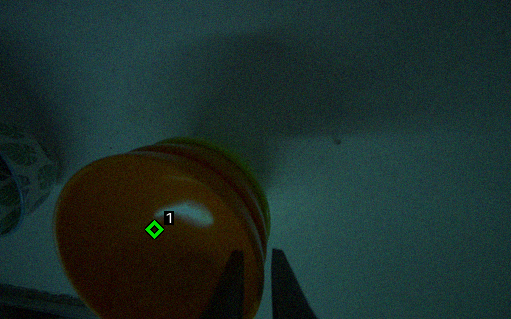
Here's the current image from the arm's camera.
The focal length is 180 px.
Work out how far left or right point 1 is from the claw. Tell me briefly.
The arm's lateral step to align the jaws with point 1 is 3.0 in left.
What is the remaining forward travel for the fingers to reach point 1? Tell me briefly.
The axial distance from the jaws to point 1 is 1.3 in.
